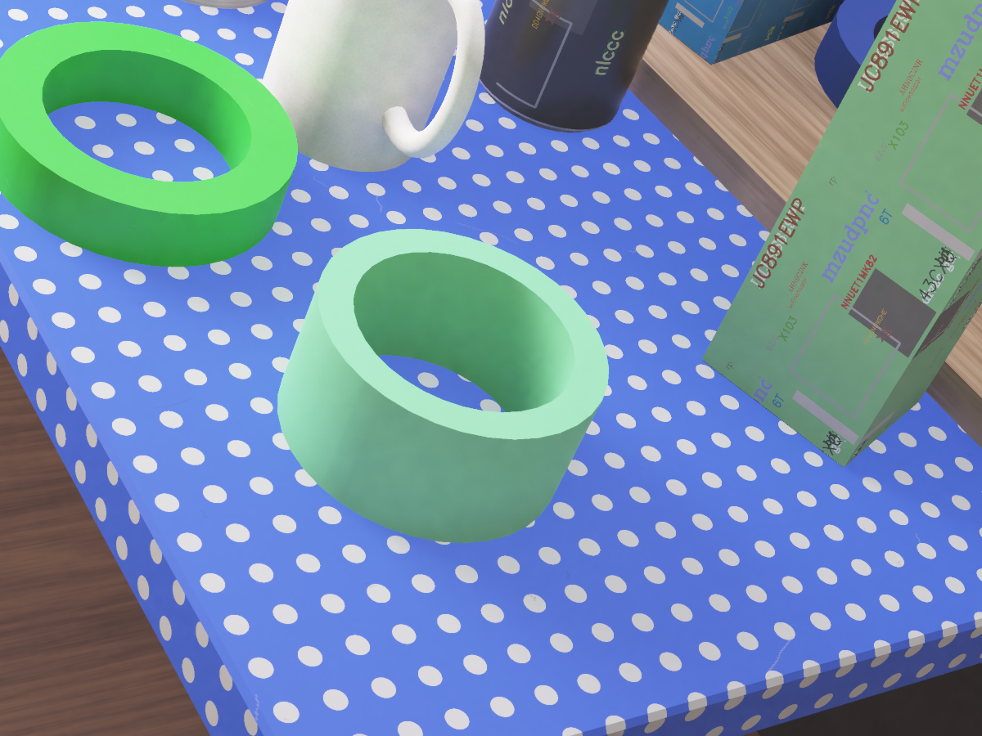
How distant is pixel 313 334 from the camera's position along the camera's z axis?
2.191 ft

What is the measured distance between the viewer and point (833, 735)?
5.288 ft

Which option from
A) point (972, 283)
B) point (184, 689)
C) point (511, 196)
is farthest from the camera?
point (184, 689)

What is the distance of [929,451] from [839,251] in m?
0.104

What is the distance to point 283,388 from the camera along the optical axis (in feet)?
2.277

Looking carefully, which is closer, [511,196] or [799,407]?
[799,407]

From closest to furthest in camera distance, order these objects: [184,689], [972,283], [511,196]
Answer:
[972,283] → [511,196] → [184,689]

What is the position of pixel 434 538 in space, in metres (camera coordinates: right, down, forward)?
(-0.018, 0.055, 0.675)

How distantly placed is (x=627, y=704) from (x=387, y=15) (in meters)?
0.271

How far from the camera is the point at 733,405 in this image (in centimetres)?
78.3

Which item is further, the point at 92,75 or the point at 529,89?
the point at 529,89

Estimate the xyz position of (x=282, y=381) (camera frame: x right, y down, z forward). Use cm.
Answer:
(-6.9, 0.4, 69.9)

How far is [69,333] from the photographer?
69.0 centimetres

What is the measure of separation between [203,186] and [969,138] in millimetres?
261

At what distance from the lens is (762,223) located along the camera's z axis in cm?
88.2

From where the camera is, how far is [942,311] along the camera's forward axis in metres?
0.730

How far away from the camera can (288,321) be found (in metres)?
0.732

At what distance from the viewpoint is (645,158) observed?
89.0cm

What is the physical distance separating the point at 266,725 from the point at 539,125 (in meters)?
0.355

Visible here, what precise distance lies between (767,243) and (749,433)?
7.0cm

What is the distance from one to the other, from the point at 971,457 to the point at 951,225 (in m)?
0.130

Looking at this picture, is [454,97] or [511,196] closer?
[454,97]

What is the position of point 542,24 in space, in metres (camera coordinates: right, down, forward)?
(0.021, -0.139, 0.849)
